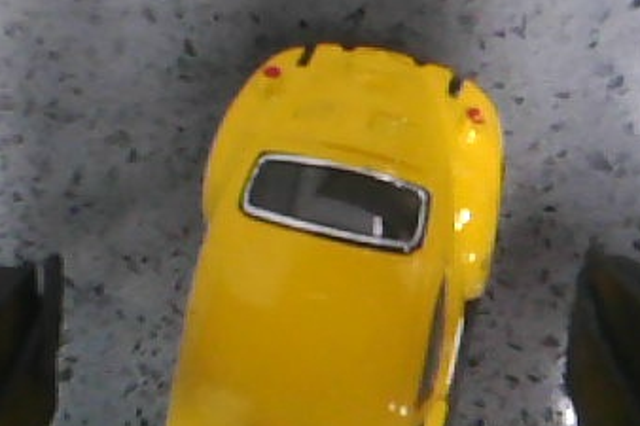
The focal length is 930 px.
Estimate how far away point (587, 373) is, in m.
0.107
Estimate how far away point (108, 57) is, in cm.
16.8
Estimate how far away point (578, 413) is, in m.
0.111
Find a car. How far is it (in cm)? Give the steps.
Location: (353, 177)
Edge pixels: (187, 311), (455, 361)
Apparent size = sqrt((455 - 187)^2 + (361 - 311)^2) = 273 px
Physical size: about 3.6 cm
Distance from the camera = focal length * physical size / apparent size = 930 * 3.6 / 273 = 12.3 cm
